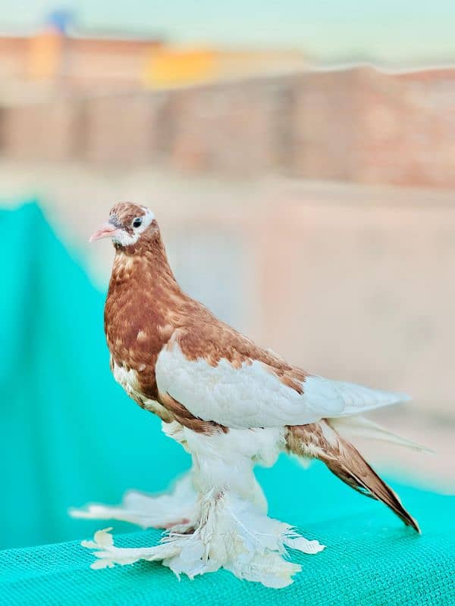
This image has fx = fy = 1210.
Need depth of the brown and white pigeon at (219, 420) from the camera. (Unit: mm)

966

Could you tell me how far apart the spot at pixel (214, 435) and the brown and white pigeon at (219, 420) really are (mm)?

15

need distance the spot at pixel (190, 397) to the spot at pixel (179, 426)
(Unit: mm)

58

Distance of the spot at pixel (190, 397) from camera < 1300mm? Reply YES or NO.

YES

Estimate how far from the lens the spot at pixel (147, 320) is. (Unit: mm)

959

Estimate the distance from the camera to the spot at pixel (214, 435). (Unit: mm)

973

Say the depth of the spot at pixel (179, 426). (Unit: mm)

1001

